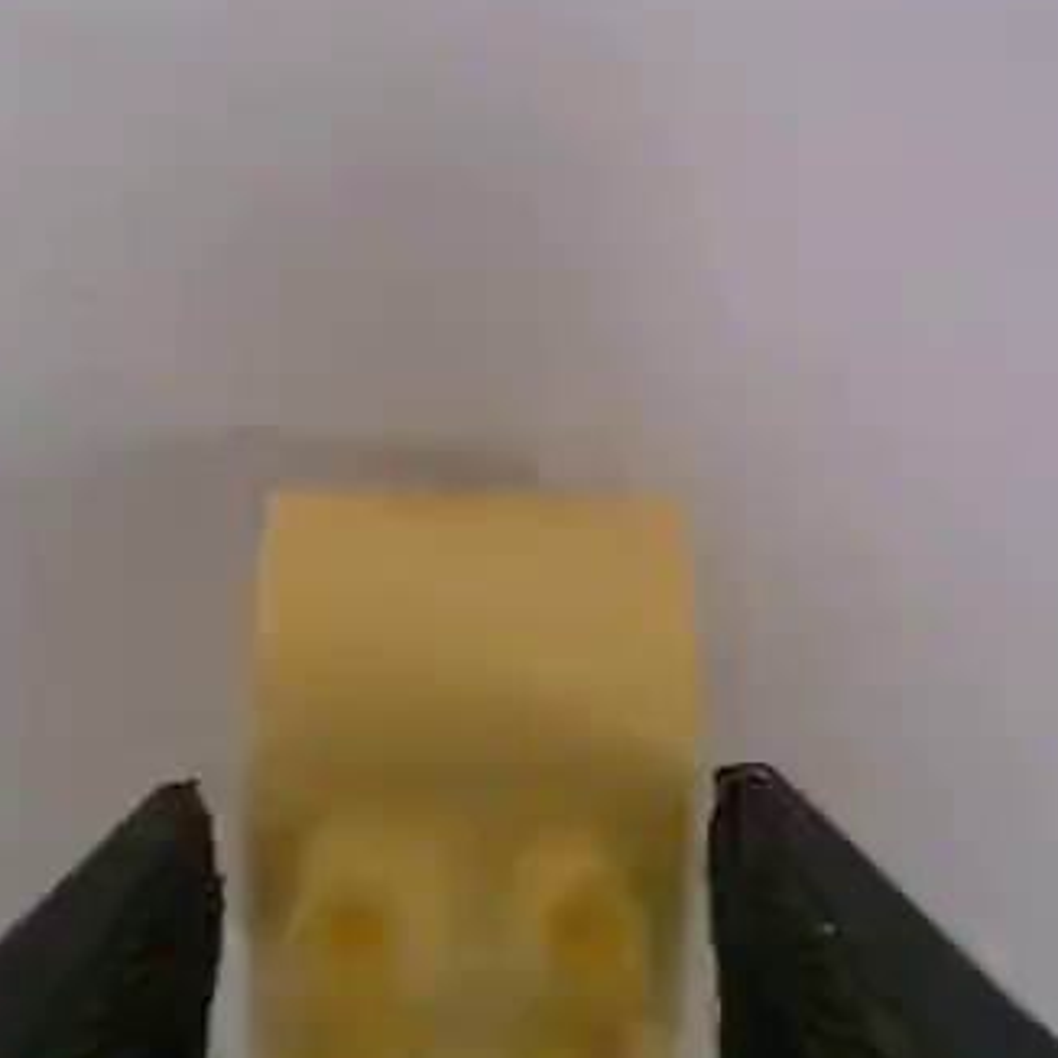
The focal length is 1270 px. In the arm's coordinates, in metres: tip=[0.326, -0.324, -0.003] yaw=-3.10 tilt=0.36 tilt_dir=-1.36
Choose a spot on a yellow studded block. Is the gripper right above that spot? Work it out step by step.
Yellow studded block: at (475, 683)
Going straight down, the gripper lands at: (469, 845)
Gap right in the picture ~ 0.001 m
Gap up in the picture ~ 0.017 m
Picture right, in the arm's axes = (cos(yaw), sin(yaw)) = (cos(-3.10), sin(-3.10)) = (-0.999, -0.042)
Picture up, in the arm's axes = (-sin(yaw), cos(yaw)) = (0.042, -0.999)
Move = gap right * picture right + gap up * picture up = 0.001 * (-0.999, -0.042) + 0.017 * (0.042, -0.999) = (0.000, -0.017) m
New position = tip + move = (0.326, -0.324) + (0.000, -0.017) = (0.326, -0.341) m
Distance to move = sqrt(0.000**2 + (-0.017)**2) = 0.017 m
Lined up (within 0.02 m)? 0.017 < 0.02, so yes
